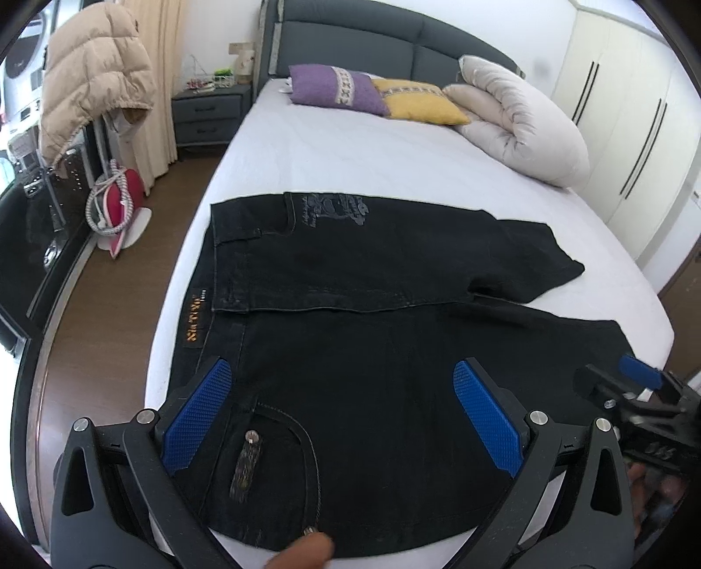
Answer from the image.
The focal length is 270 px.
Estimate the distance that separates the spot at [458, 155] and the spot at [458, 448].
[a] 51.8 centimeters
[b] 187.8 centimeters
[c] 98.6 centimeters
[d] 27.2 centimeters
c
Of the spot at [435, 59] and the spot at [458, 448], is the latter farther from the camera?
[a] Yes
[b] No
b
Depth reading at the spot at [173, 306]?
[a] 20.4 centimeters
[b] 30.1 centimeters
b
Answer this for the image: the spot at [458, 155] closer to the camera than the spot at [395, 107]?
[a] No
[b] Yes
b
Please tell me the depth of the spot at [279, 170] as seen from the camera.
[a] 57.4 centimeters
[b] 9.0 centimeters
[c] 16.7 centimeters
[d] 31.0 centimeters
a
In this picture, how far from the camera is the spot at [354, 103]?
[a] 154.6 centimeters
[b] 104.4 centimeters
b
